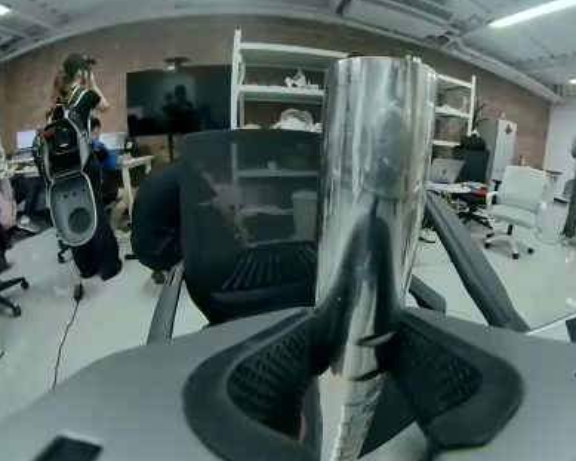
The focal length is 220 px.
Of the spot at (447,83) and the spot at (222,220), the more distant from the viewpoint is the spot at (447,83).
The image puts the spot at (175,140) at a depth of 9.0 ft.
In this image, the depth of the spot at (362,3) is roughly 6.0 ft.
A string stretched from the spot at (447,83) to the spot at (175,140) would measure 12.6 ft.
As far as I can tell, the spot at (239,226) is 2.1 ft from the camera.
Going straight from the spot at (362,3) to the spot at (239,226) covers 10.2 ft.
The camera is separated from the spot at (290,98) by 8.4 ft.
